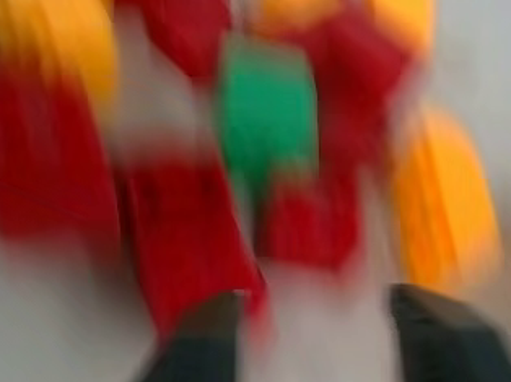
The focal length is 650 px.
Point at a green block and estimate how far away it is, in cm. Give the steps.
Location: (266, 90)
Edge pixels: (217, 116), (316, 116)
Apparent size = 316 − 217 = 99 px
Actual size ≈ 3.3 cm
Depth = focal length × actual size ÷ apparent size = 650 × 3.3 ÷ 99 = 21.7 cm
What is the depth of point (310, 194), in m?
0.211
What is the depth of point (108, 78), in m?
0.217
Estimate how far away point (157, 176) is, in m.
0.189
